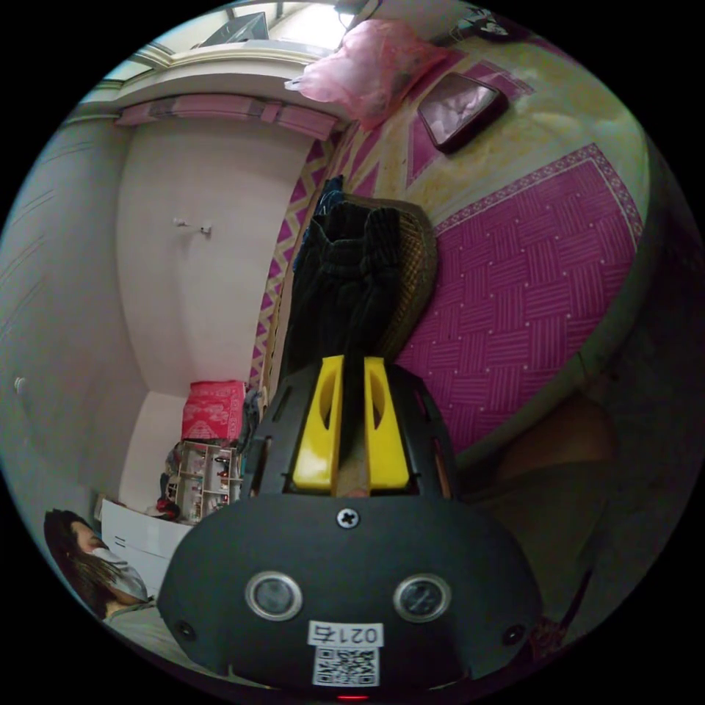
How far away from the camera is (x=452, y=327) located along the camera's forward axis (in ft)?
0.542

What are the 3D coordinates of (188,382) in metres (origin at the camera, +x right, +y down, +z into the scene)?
(-3.335, 0.520, 3.418)

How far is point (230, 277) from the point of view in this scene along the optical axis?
2.390m

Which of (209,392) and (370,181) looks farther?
(209,392)

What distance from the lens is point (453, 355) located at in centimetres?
16.1

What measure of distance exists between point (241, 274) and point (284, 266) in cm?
60.2

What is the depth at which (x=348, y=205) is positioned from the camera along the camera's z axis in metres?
0.316

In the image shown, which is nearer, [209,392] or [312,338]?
[312,338]

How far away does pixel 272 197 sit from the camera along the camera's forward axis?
1856 mm

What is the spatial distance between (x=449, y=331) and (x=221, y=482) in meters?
4.274

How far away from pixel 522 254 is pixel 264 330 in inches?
132.32

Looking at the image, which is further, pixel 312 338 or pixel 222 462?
pixel 222 462

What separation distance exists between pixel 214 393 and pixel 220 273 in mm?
2331

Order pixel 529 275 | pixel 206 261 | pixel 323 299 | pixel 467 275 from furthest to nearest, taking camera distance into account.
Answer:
1. pixel 206 261
2. pixel 323 299
3. pixel 467 275
4. pixel 529 275

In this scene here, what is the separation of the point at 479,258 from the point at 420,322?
84 mm

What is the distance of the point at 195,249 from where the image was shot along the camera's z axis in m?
1.960

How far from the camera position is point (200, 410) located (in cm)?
319.4

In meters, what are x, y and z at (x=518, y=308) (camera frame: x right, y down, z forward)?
(0.112, -0.033, 0.113)

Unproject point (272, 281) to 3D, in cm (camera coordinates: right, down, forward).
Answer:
(-108.7, -101.1, 256.4)

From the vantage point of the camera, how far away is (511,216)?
0.370ft

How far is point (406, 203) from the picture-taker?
0.686ft

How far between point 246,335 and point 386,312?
3.379 meters

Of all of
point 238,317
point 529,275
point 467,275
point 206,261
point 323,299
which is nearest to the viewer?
point 529,275
